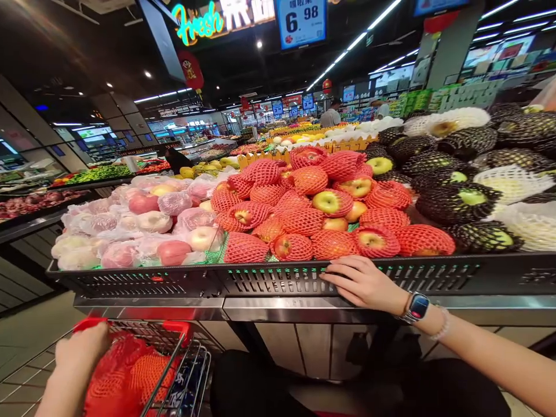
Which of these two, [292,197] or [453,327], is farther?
[292,197]

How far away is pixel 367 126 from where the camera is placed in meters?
2.847

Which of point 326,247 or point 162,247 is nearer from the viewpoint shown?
point 326,247

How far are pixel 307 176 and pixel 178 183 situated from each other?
50.8cm

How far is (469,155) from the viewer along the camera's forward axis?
0.467m

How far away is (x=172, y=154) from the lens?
2.717 metres

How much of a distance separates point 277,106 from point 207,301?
128.22 inches

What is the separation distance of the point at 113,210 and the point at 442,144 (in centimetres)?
91.8

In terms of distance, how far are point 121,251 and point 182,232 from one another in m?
0.140

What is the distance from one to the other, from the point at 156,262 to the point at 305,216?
36.2 centimetres

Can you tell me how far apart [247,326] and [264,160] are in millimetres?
595

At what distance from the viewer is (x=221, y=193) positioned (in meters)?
0.471

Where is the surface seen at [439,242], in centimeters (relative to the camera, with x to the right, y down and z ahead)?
(24.9, 7.1, 31.5)

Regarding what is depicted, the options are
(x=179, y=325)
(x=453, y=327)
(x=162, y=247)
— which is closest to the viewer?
(x=453, y=327)

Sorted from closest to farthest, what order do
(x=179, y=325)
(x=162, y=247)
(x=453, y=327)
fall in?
(x=453, y=327) → (x=162, y=247) → (x=179, y=325)

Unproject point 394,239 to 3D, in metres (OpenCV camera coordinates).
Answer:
(0.185, 0.068, 0.319)

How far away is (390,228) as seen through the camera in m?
0.370

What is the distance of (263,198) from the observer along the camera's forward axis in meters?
0.423

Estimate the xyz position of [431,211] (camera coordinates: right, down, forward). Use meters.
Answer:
(0.272, 0.009, 0.361)

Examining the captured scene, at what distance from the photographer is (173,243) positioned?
15.44 inches

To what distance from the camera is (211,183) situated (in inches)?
24.78

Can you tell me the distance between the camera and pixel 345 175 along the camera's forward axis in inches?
15.36
